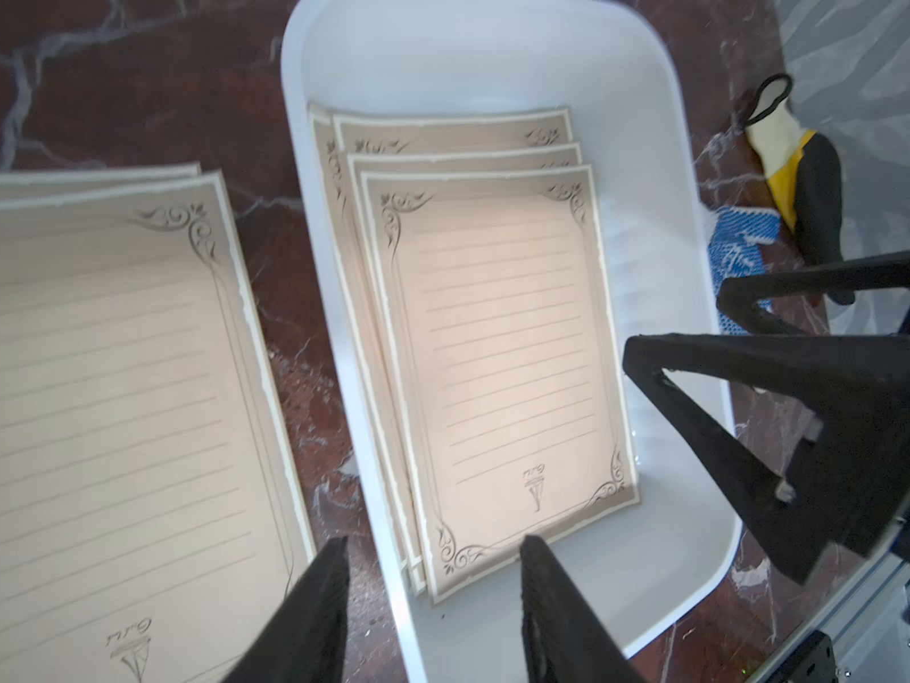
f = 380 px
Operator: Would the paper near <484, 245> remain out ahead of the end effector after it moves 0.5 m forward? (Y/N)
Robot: N.
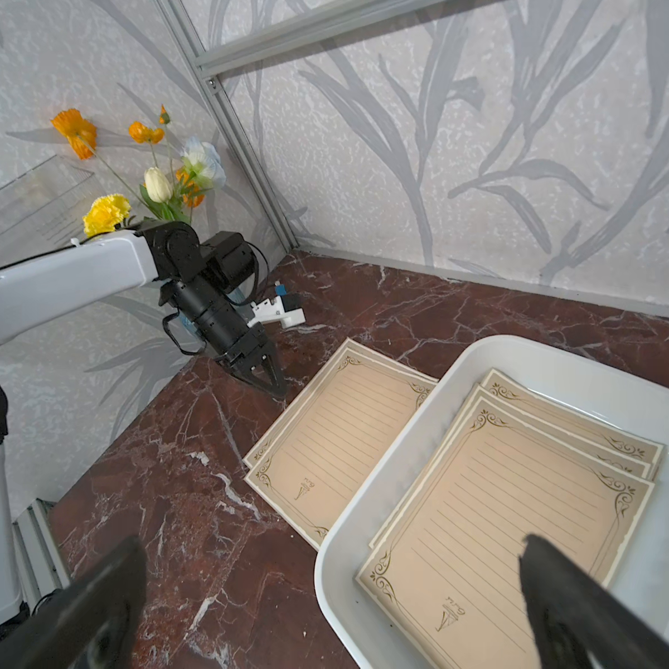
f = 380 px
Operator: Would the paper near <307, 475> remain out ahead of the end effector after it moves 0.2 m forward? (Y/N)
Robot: Y.
